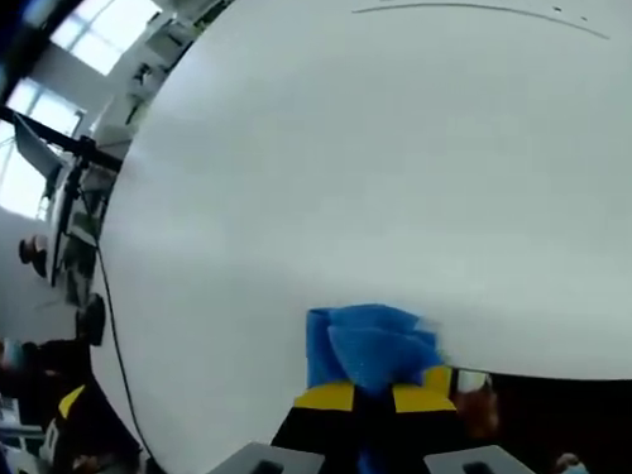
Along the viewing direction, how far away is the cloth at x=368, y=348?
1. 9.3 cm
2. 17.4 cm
1

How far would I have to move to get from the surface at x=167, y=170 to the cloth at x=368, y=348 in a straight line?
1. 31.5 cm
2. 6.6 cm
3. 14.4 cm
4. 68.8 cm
1

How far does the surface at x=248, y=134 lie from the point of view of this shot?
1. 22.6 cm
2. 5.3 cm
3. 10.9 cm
1

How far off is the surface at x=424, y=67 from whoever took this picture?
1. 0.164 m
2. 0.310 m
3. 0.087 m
1

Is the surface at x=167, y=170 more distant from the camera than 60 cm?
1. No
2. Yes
1

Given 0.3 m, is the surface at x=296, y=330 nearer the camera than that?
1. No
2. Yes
2

